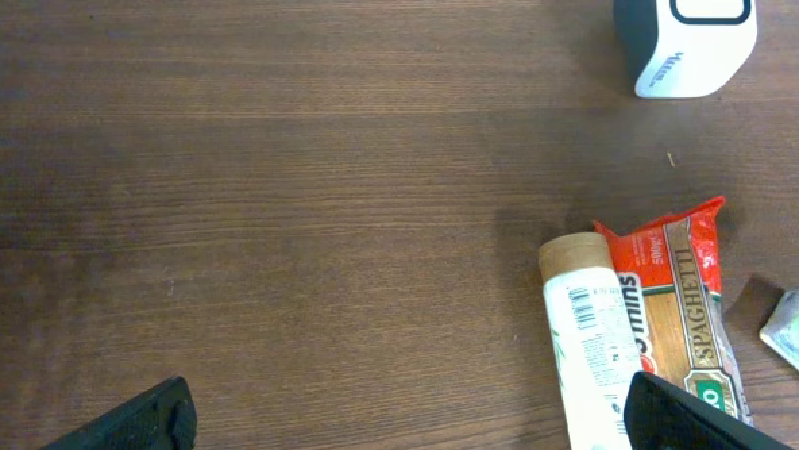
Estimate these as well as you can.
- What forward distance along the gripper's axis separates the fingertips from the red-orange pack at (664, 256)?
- 19.0 centimeters.
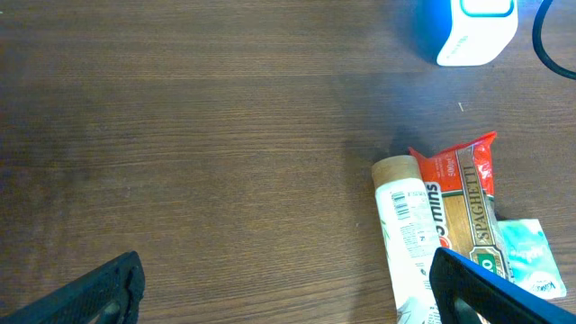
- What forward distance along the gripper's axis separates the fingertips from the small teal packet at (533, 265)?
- 14.1 centimeters.
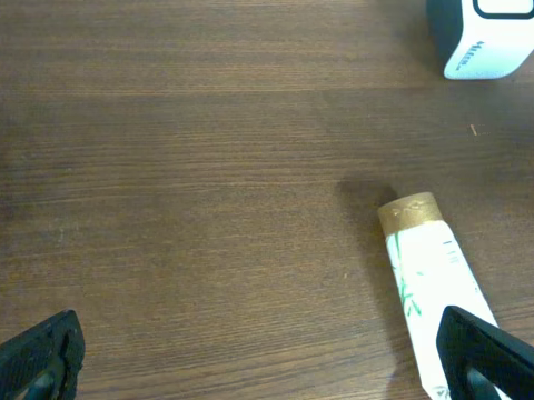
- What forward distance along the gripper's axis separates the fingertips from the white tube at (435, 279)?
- 14.8 centimeters.
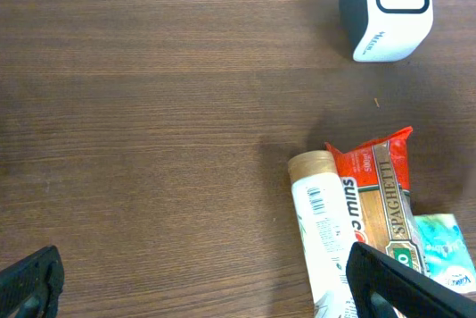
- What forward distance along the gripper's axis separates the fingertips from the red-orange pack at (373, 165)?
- 19.0 centimeters.
